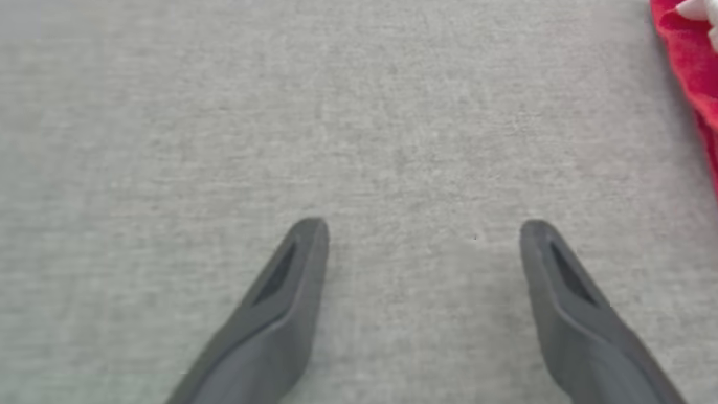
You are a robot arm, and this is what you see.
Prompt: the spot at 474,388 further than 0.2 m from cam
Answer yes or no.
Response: no

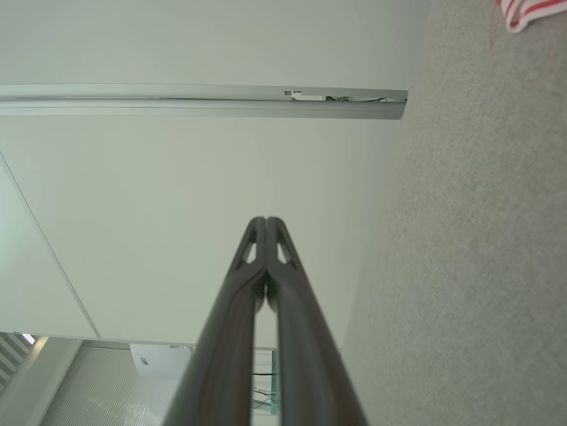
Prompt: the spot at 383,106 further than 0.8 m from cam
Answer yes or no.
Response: no

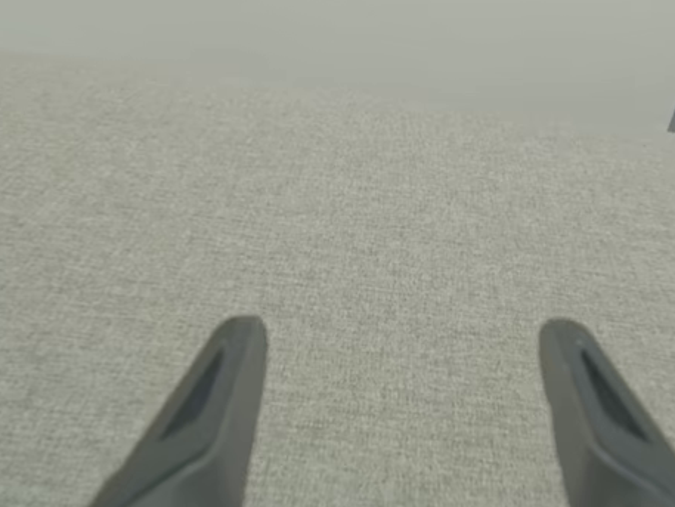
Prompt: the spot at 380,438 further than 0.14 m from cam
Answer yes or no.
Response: yes

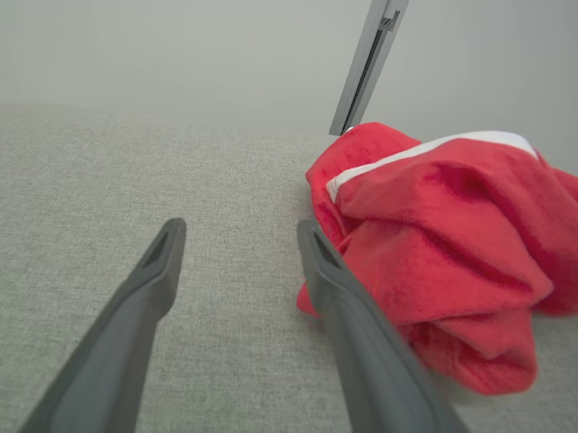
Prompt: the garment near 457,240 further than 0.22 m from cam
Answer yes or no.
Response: no

